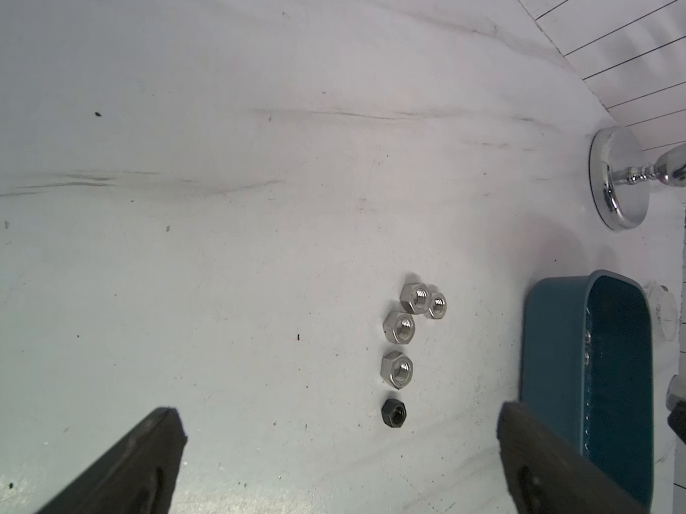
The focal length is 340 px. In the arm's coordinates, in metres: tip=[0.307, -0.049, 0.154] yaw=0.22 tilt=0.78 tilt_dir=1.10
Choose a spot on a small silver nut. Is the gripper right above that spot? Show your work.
Small silver nut: at (398, 365)
Where the gripper would land: (208, 333)
Error right in the picture ≈ 0.157 m
Error up in the picture ≈ -0.040 m
Picture right, in the arm's axes = (cos(yaw), sin(yaw)) = (cos(0.22), sin(0.22)) = (0.976, 0.218)
Picture up, in the arm's axes = (-sin(yaw), cos(yaw)) = (-0.218, 0.976)
Move = error right × picture right + error up × picture up = 0.157 × (0.976, 0.218) + (-0.040) × (-0.218, 0.976) = (0.162, -0.005) m
New position = tip + move = (0.307, -0.049) + (0.162, -0.005) = (0.469, -0.054) m
Length of the move = √(0.162² + (-0.005)²) = 0.162 m
Lined up (within 0.02 m)? 0.162 ≥ 0.02, so no
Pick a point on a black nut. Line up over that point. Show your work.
Black nut: at (394, 410)
Where the gripper would land: (208, 333)
Error right in the picture ≈ 0.149 m
Error up in the picture ≈ -0.072 m
Picture right, in the arm's axes = (cos(yaw), sin(yaw)) = (cos(0.22), sin(0.22)) = (0.976, 0.218)
Picture up, in the arm's axes = (-sin(yaw), cos(yaw)) = (-0.218, 0.976)
Move = error right × picture right + error up × picture up = 0.149 × (0.976, 0.218) + (-0.072) × (-0.218, 0.976) = (0.161, -0.038) m
New position = tip + move = (0.307, -0.049) + (0.161, -0.038) = (0.468, -0.087) m
Length of the move = √(0.161² + (-0.038)²) = 0.165 m
Lined up already (within 0.02 m)? 0.165 ≥ 0.02, so no
